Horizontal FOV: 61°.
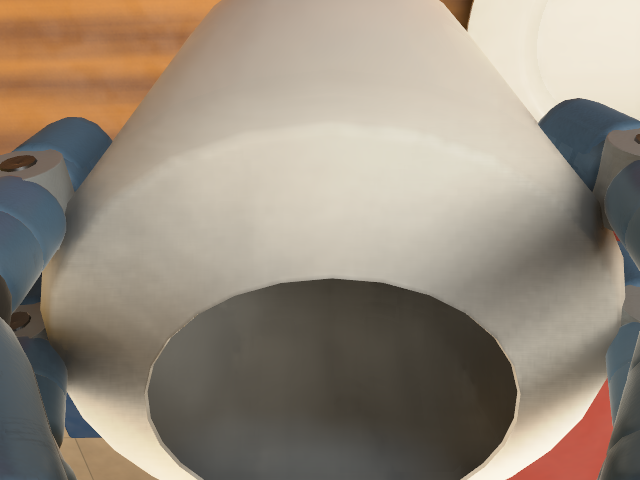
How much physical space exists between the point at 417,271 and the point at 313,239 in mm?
19

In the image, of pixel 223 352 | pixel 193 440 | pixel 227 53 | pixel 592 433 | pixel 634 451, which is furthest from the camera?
pixel 592 433

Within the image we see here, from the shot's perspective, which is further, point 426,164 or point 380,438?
point 380,438

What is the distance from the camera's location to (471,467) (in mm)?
163

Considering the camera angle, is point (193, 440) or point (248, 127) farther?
point (193, 440)

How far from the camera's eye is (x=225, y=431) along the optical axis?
0.589ft

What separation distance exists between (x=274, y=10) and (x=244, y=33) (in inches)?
0.61

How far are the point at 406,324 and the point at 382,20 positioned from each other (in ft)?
0.421

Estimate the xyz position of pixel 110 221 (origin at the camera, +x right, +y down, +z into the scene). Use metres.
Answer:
(-0.038, -0.003, 0.099)

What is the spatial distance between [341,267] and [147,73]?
0.342 metres

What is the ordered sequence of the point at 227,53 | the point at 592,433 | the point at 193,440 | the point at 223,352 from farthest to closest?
the point at 592,433, the point at 223,352, the point at 193,440, the point at 227,53

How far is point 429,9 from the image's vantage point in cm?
16.0

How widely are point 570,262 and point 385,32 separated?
6.3 cm

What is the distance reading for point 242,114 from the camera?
9.2 centimetres

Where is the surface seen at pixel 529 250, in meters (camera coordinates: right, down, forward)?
(0.038, 0.002, 0.099)

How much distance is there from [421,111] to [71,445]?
208.3 centimetres

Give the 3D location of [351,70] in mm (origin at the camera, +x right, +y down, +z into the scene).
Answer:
(6, -30, 97)

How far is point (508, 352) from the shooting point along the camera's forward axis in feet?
0.345

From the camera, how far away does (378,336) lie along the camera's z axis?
0.223 meters

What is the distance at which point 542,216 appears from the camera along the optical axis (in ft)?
0.319

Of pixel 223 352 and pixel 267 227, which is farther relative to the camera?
pixel 223 352

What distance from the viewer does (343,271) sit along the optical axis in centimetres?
9.4

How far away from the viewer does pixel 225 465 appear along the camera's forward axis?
0.171m
